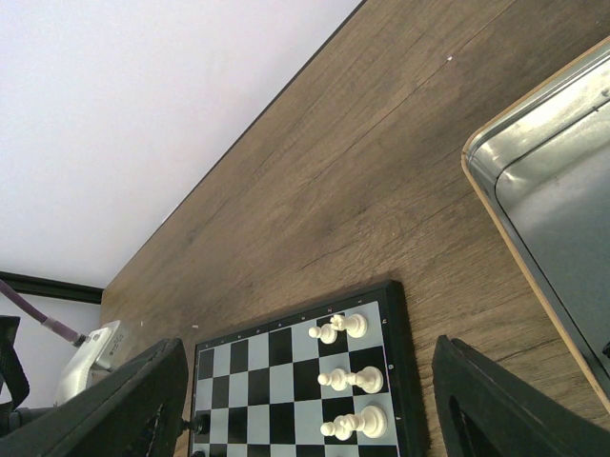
Question: Which way is the board at (x=263, y=399) from the gripper, left or right?
Answer: Left, as far as I can tell.

Question: What is the vertical displacement of the board at (x=263, y=399) from the gripper axis in the gripper frame? Round it.
Answer: Move 8 inches down.

Question: Do we move right or left to line up with the white chessmen at (x=355, y=324)?
Answer: Right, I think.

Question: Question for the scene: gripper goes 3.1 inches ahead in its facing direction — is the white chessmen at (x=355, y=324) still beyond it? (Y/N)
Answer: Y

Question: How much approach distance remains between the fingertips and the board at (x=263, y=399)? Round it.
Answer: Around 7 inches to go.

